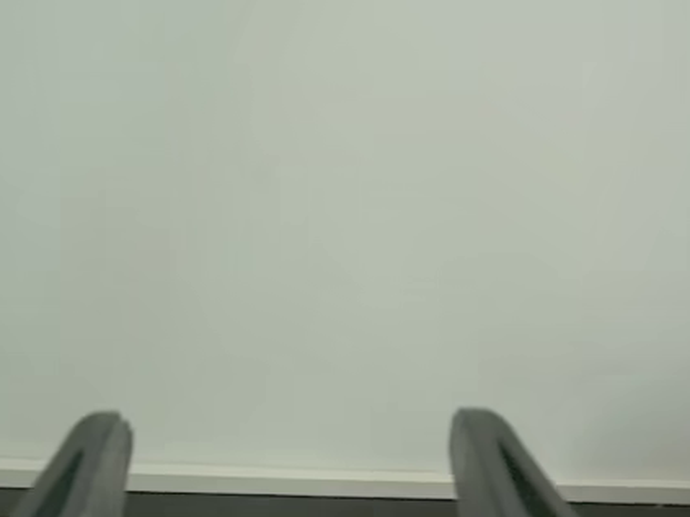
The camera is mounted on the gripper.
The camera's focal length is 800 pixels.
- the surface at (x=250, y=128) distance from the surface at (x=575, y=56): 0.259 m
- the surface at (x=294, y=66) depth (from camera): 0.620 m
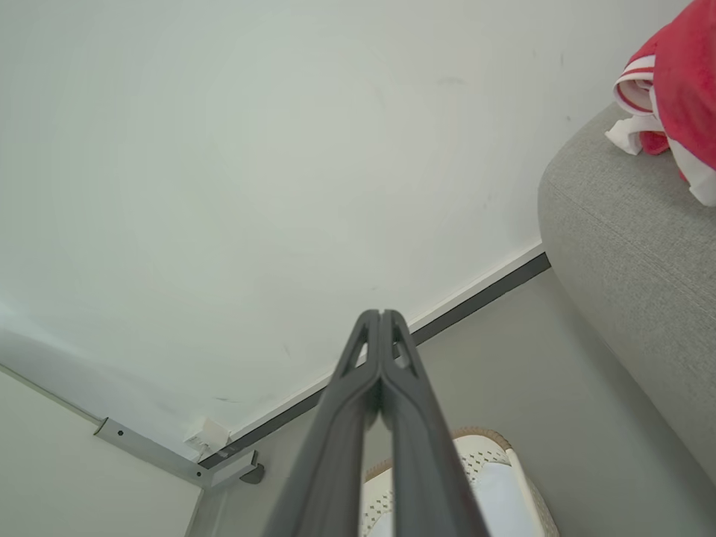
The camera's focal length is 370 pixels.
- the surface at (x=15, y=291) distance from the surface at (x=118, y=349): 0.244 m
- the surface at (x=443, y=36) depth (from camera): 0.563 m
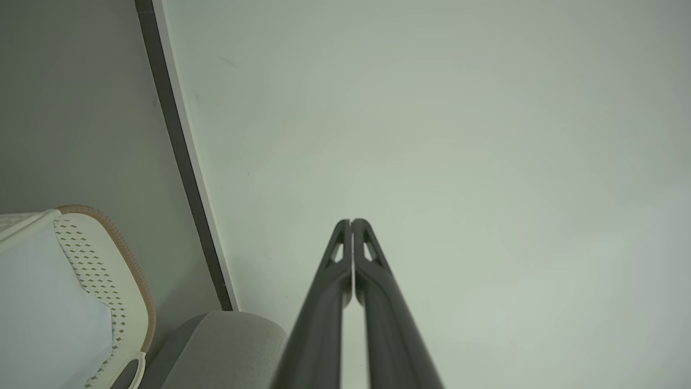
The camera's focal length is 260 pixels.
- the surface at (x=492, y=361) distance from the surface at (x=514, y=324): 0.232 m
- the surface at (x=492, y=361) depth (from camera): 1.081 m
